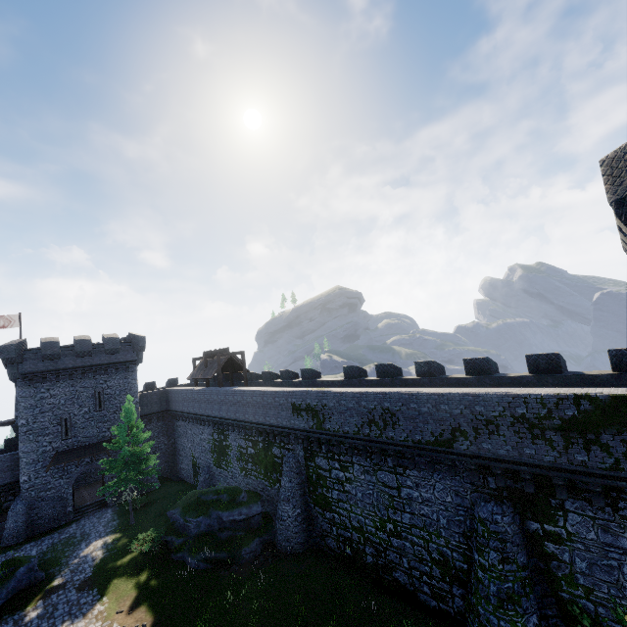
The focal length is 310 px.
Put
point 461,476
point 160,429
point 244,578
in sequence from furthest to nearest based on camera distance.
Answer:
1. point 160,429
2. point 244,578
3. point 461,476

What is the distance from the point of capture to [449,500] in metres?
14.4

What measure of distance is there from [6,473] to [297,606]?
31.2m

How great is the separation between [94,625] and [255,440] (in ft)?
42.8

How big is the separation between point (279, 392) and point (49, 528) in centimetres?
2602

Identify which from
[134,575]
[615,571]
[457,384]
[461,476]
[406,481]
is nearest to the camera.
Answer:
[615,571]

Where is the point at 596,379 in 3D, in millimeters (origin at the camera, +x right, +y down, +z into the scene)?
(11995, 2806, 13305)

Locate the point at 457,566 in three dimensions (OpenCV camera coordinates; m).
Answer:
(6.52, 11.51, 14.25)

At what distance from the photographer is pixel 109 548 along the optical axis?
77.2 ft

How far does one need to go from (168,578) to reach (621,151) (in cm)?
2865

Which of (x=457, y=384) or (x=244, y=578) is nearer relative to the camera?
(x=457, y=384)

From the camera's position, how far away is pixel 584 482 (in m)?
11.0

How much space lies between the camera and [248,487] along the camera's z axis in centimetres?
2698

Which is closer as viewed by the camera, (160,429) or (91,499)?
(91,499)

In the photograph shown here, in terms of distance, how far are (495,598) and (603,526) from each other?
4.70 meters

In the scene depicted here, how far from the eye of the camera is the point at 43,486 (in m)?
28.9

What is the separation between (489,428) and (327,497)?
39.4ft

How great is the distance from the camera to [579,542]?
11.1 m

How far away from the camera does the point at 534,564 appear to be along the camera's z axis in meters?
12.0

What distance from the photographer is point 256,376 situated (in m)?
33.2

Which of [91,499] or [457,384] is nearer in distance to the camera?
[457,384]

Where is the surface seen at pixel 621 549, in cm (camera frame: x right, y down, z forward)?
(1017, 777, 1034)

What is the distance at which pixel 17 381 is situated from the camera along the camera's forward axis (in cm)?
2908
